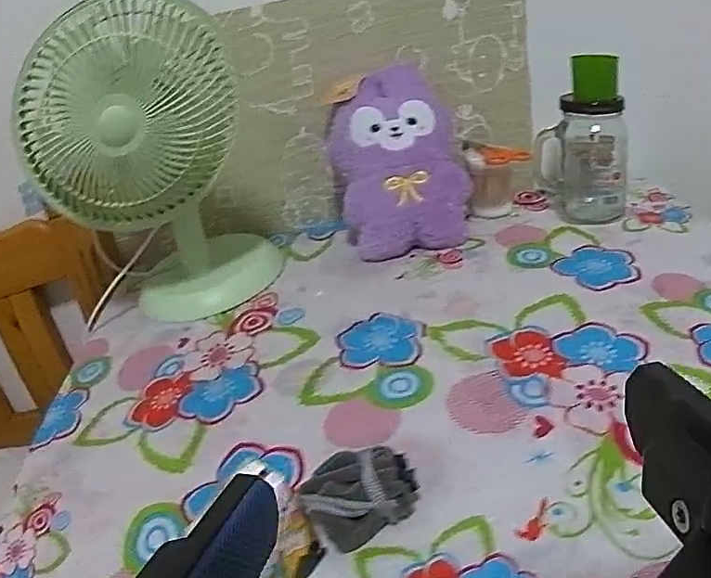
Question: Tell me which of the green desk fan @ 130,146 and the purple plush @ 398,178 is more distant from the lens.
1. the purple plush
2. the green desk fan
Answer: 1

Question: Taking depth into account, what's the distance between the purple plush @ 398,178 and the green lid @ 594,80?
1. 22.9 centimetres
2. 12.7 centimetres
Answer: 1

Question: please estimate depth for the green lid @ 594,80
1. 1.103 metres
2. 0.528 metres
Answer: 2

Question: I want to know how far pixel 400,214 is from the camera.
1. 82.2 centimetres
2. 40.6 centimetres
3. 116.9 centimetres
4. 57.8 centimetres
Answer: 4

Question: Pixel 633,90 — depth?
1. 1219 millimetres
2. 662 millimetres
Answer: 2

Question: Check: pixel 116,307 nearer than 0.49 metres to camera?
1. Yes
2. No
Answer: 2

